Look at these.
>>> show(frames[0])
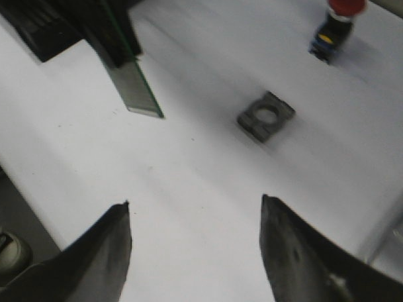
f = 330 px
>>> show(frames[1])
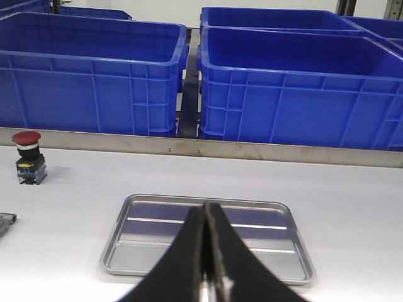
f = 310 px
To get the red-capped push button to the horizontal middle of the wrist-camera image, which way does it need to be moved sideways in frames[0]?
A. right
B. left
B.
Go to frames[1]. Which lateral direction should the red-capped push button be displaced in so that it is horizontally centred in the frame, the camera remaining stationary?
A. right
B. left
A.
